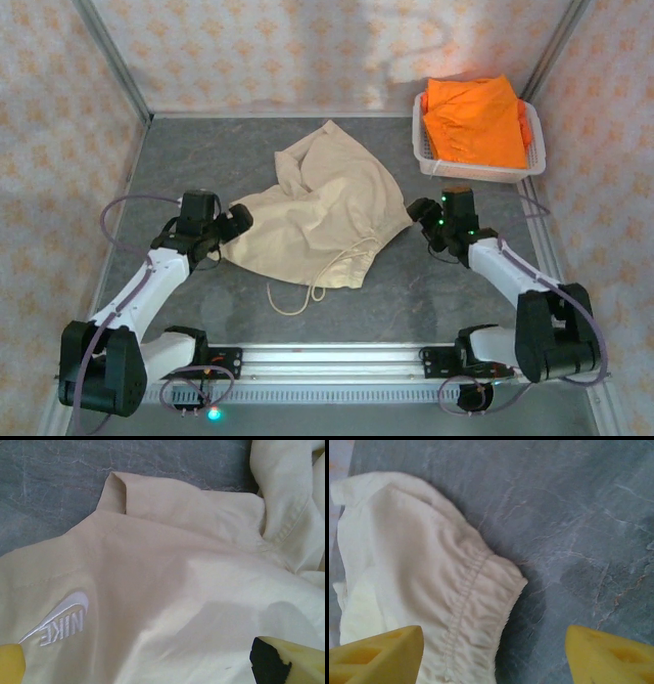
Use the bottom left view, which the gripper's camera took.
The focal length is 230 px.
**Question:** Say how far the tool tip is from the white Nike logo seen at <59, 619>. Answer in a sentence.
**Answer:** It measures 7.8 cm.

